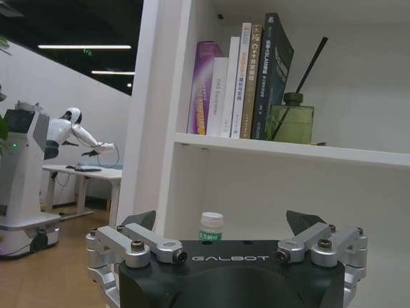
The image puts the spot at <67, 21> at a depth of 645.4 cm.
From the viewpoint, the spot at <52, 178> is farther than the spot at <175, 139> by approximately 288.4 cm.
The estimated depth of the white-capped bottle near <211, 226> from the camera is 49.6 cm.
